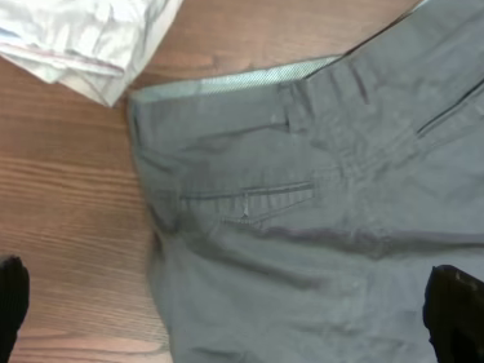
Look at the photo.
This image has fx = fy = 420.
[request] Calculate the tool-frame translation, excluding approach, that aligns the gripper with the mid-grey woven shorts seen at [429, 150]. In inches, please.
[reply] Go 7.8 inches to the right and 5.0 inches down.
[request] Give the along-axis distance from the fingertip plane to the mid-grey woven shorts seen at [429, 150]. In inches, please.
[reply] About 11.5 inches.
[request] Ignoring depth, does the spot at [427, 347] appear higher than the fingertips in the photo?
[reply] No.
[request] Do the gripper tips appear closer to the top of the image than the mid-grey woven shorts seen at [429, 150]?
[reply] No.
